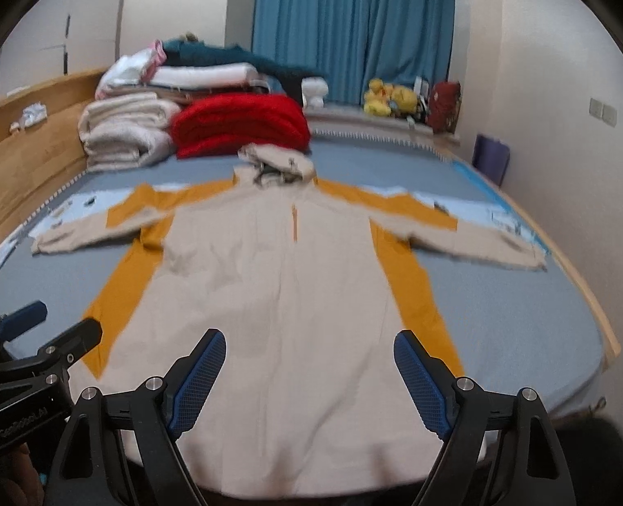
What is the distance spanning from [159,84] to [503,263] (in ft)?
4.648

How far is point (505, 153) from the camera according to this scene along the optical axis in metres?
1.039

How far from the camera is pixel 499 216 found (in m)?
0.712

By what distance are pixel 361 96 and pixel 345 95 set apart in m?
0.127

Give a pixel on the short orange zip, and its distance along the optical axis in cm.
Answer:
(294, 225), 54.5 cm

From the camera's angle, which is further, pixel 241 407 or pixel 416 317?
pixel 416 317

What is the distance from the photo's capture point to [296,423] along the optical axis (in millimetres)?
234

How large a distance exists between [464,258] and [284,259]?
409 millimetres

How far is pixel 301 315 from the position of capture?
0.346 m

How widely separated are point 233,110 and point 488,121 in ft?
4.535

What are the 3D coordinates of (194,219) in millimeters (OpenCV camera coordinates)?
(-264, -77, 523)

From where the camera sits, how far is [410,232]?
0.525 meters

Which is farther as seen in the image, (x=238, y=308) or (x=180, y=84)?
(x=180, y=84)

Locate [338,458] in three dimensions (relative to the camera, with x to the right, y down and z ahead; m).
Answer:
(0.030, 0.215, 0.198)

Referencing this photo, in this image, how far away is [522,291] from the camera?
1.401 ft

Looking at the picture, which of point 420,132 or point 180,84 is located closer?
point 180,84

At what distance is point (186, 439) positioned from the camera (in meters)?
0.195

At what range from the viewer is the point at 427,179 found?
0.901 meters
